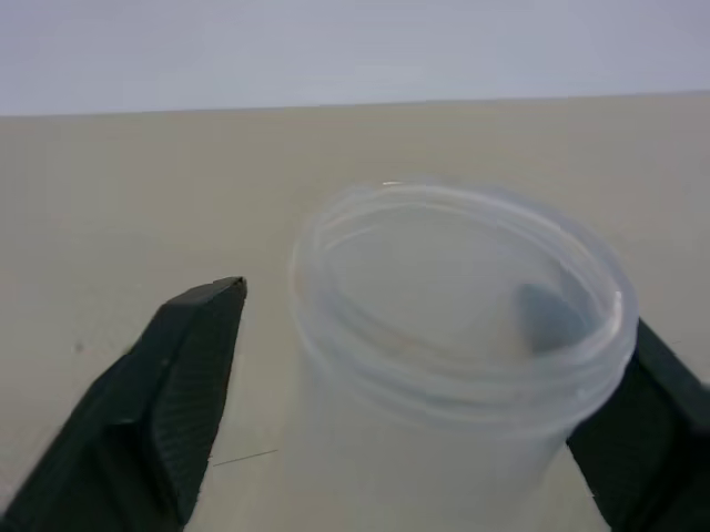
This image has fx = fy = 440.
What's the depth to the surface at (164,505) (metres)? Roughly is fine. 0.06 metres, roughly.
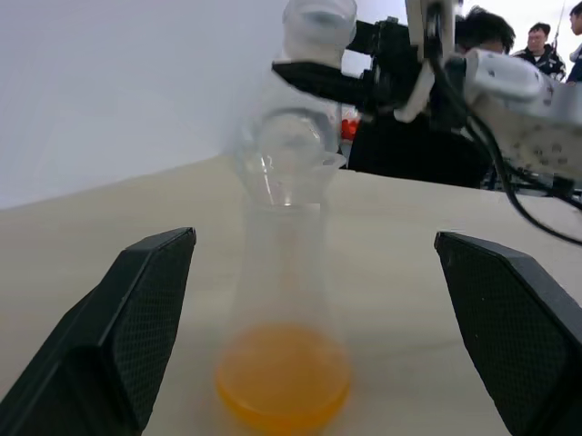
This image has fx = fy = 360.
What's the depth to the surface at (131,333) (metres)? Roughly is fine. 0.06 metres, roughly.
